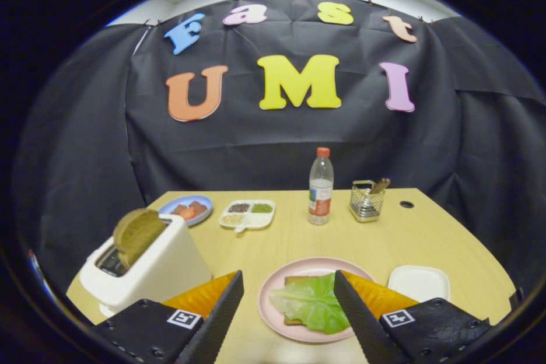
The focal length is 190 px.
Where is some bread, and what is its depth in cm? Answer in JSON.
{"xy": [140, 227], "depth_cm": 19.1}
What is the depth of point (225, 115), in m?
0.710
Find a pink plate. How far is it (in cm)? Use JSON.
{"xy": [316, 266], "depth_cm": 34.5}
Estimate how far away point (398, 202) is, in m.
0.634
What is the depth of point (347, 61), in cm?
62.1
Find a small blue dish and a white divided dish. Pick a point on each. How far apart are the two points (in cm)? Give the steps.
Small blue dish: pixel (184, 200), depth ~ 61.8 cm
White divided dish: pixel (246, 221), depth ~ 50.4 cm
Offset across the image ~ 28.4 cm
Depth offset = 61.8 - 50.4 = 11.4 cm
Straight-line distance = sqrt(offset across the image**2 + depth offset**2) = sqrt(28.4**2 + 11.4**2) = 30.6 cm
